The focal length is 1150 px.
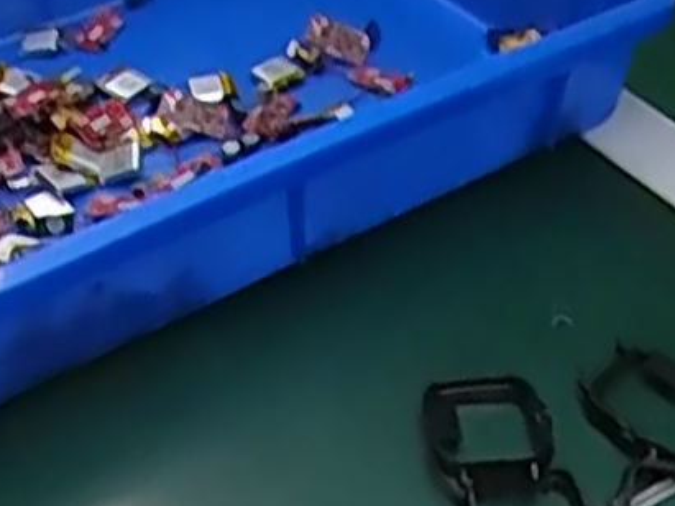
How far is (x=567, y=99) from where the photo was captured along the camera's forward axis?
462 millimetres

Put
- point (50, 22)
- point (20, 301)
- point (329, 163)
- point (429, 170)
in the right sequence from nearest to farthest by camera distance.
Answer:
point (20, 301) → point (329, 163) → point (429, 170) → point (50, 22)

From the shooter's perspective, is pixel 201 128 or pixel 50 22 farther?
pixel 50 22

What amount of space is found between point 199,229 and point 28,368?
77mm

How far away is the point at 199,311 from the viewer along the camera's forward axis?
16.67 inches

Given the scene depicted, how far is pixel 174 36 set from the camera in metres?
0.599

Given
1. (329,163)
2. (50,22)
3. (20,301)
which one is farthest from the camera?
(50,22)

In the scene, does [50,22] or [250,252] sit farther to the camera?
[50,22]

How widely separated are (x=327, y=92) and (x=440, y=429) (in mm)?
206

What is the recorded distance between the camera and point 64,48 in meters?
0.553

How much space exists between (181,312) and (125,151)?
0.098m

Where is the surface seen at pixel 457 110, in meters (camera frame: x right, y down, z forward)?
(0.044, -0.053, 0.429)

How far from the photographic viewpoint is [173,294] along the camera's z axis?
1.329 ft

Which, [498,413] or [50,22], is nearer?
[498,413]

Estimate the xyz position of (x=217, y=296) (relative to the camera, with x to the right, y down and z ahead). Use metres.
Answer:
(-0.044, 0.016, 0.422)

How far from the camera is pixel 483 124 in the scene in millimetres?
444

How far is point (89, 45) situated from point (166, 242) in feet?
0.709

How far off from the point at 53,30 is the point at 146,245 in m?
0.223

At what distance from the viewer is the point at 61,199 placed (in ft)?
1.521

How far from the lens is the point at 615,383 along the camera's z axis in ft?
1.300

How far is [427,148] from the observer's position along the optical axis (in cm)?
43.6

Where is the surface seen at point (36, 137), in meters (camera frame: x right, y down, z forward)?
(-0.130, -0.050, 0.490)

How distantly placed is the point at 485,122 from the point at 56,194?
174 millimetres
